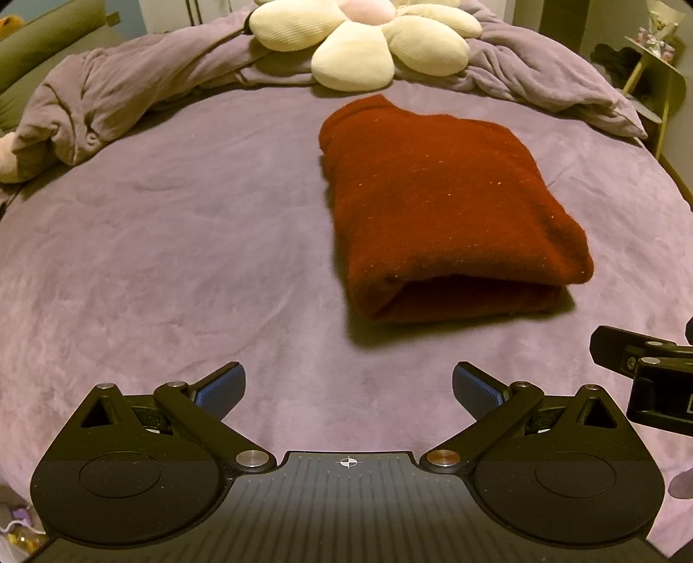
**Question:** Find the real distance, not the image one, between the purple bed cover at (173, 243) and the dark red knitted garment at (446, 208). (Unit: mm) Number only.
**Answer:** 305

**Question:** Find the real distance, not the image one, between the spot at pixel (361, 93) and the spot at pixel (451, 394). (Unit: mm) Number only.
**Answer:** 541

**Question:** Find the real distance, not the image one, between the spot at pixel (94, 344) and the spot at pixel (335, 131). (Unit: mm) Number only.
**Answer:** 363

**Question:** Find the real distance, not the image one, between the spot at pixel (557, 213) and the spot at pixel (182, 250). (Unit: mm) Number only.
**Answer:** 389

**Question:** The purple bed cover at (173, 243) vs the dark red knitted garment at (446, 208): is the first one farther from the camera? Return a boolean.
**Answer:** True

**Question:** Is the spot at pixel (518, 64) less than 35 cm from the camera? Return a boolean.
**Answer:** False

